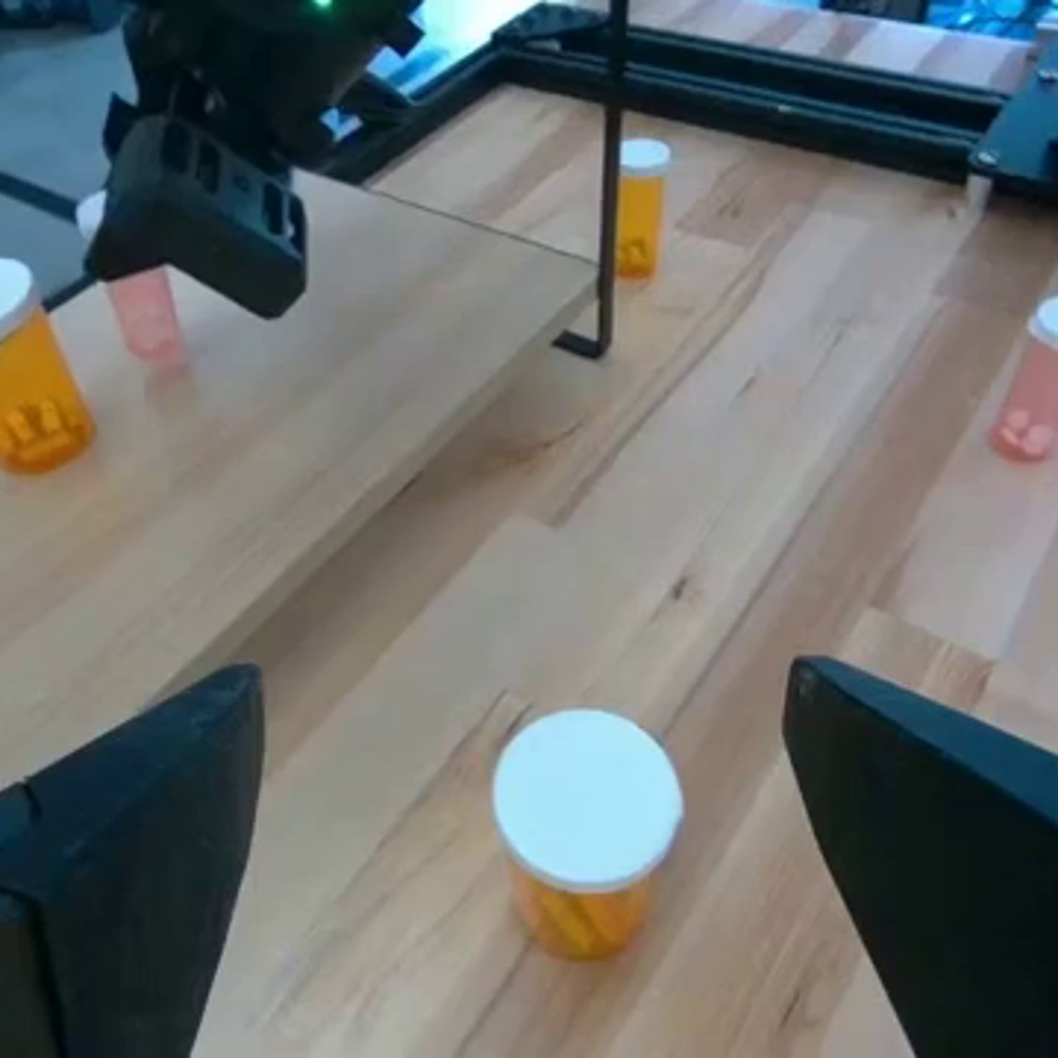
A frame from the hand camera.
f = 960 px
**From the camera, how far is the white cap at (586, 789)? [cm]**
23.0 centimetres

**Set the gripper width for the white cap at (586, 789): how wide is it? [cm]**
4.4 centimetres

